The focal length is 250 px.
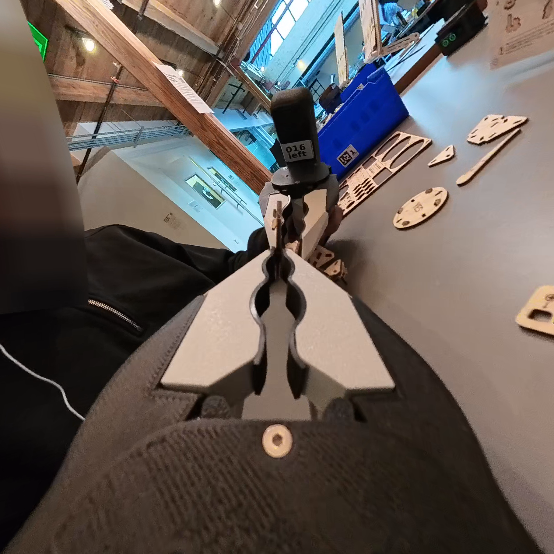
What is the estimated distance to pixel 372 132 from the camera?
1.661ft

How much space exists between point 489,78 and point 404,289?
349mm

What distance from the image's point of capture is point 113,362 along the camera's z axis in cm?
28.3

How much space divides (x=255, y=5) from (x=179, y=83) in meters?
4.513

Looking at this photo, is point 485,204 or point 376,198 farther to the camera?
point 376,198

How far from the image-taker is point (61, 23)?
258.7 cm

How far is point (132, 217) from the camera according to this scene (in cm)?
426.5

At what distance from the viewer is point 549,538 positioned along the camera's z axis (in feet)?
0.248

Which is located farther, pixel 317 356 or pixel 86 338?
pixel 86 338

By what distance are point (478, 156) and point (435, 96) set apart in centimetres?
31.6

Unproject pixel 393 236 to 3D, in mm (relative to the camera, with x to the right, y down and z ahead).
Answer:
(119, -41, 248)

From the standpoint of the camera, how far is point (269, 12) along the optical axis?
15.046 ft

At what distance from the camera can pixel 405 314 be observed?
173mm

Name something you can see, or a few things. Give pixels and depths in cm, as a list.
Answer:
- blue plastic bin [363, 124]: 49.8 cm

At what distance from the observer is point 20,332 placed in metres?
0.258

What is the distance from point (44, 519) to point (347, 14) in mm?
7292

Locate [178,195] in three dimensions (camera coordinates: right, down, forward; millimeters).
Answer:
(-1755, -1459, 4406)

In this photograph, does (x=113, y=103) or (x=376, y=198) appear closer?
(x=376, y=198)
